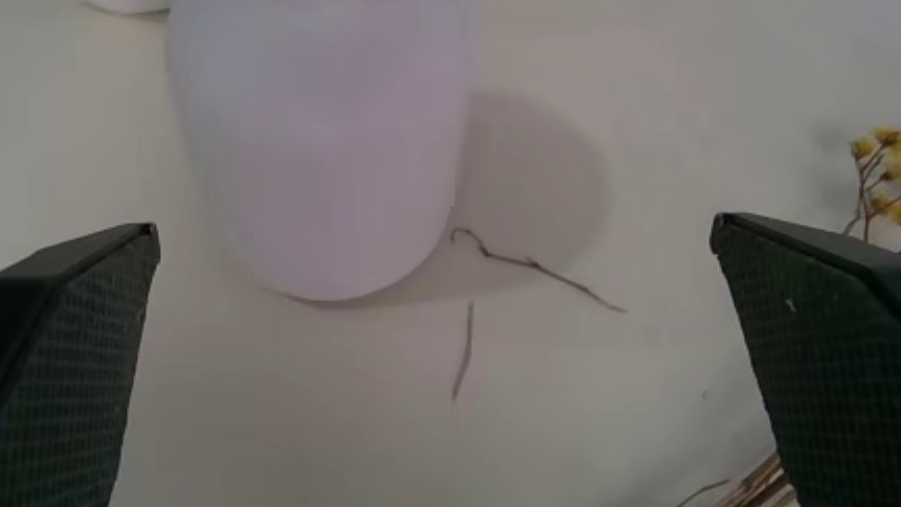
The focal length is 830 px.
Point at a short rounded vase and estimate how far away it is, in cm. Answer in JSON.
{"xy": [320, 32], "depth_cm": 17.5}
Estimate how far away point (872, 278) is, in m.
0.074
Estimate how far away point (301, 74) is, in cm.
17.8
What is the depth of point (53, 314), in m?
0.072
